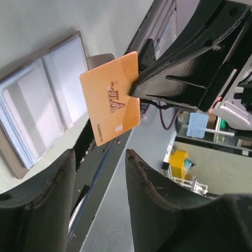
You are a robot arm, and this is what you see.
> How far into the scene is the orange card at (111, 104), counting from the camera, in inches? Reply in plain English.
The orange card at (111, 104) lies at roughly 7.9 inches from the camera.
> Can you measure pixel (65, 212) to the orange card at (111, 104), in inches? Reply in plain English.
The orange card at (111, 104) lies at a distance from pixel (65, 212) of about 4.6 inches.
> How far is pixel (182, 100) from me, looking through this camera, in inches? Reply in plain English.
Pixel (182, 100) appears at a camera distance of 9.4 inches.
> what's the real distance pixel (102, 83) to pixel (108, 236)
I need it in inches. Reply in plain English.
The 3D distance between pixel (102, 83) and pixel (108, 236) comes to 16.2 inches.
